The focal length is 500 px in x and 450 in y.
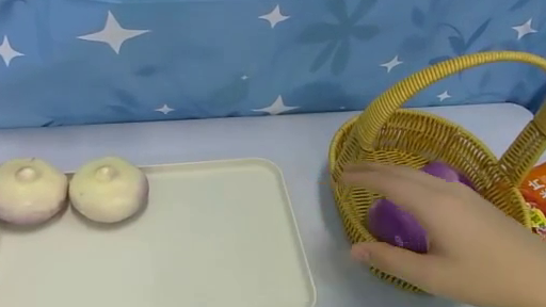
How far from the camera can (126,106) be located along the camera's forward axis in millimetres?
609

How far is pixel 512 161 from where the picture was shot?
541 millimetres

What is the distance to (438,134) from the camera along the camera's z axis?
2.043ft

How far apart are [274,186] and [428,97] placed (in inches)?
11.67

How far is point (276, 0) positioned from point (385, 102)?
169 mm

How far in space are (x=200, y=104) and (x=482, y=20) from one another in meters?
0.367

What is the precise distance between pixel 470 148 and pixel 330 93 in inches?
7.43

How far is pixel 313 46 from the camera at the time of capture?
1.859 feet

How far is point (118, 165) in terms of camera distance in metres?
0.513

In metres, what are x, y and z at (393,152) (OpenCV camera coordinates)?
(0.156, -0.001, 0.648)

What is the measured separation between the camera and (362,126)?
0.434 meters

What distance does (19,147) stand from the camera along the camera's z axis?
610 millimetres

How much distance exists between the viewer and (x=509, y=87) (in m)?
0.721

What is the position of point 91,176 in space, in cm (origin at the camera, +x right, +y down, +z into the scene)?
(-18.1, 2.5, 50.7)

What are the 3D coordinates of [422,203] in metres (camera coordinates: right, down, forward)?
(0.107, 0.039, 0.357)

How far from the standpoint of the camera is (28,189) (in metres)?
0.489
